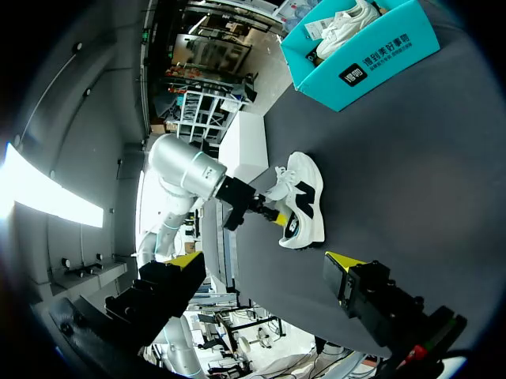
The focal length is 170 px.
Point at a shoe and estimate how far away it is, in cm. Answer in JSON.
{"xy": [297, 189], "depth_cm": 44.0}
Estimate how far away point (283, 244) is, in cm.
42.2
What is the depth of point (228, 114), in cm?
404.7
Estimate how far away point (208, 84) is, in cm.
265.3
